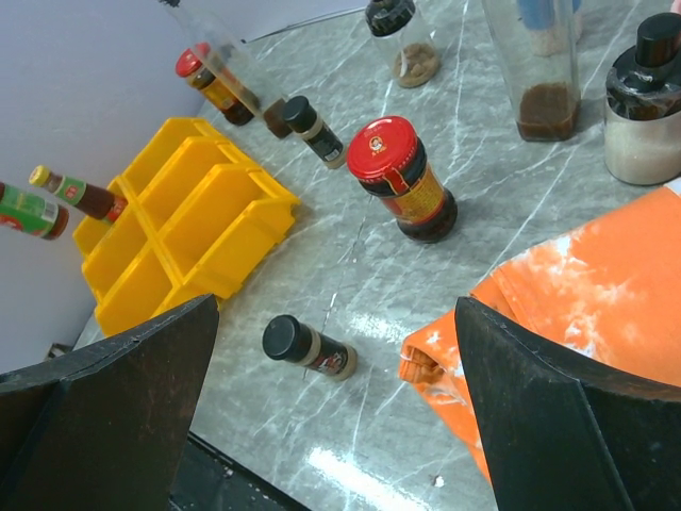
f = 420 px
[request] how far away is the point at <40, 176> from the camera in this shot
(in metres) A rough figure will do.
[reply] 0.61 meters
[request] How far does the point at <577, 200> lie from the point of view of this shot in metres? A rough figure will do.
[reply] 0.39 meters
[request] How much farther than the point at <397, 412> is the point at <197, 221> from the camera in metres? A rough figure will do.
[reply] 0.20 meters
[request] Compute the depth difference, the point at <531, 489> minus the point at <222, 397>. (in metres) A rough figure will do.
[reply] -0.43 meters
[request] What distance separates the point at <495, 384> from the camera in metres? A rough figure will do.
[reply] 0.11 meters
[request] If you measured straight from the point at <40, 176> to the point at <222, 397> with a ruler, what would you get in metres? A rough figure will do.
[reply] 0.43 meters
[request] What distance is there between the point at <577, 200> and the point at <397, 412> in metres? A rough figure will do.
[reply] 0.26 meters
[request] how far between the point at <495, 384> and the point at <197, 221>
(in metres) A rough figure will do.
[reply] 0.56 meters
